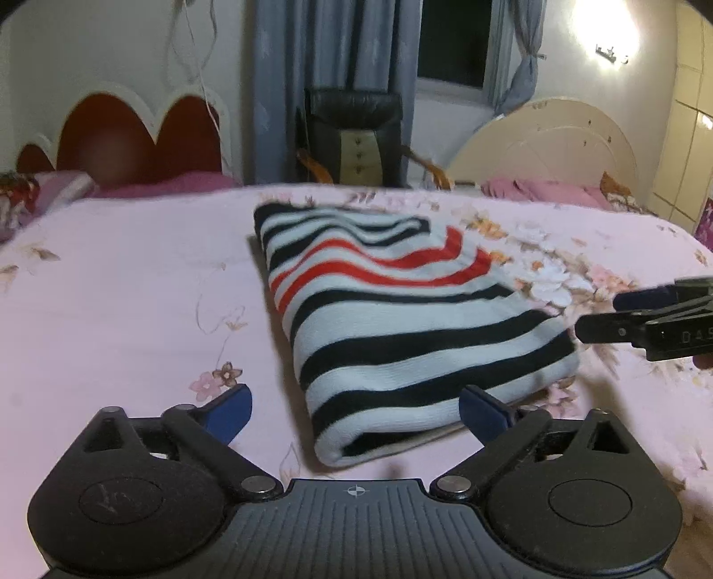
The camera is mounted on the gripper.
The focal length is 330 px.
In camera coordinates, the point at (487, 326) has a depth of 0.8 ft.
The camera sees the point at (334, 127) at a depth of 4.2 ft.
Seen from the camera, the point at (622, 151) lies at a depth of 5.7 ft.
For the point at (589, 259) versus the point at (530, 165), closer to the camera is the point at (589, 259).
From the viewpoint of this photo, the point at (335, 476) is 0.6 ft away.
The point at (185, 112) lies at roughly 4.1 ft from the camera.
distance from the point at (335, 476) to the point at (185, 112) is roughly 5.6 ft
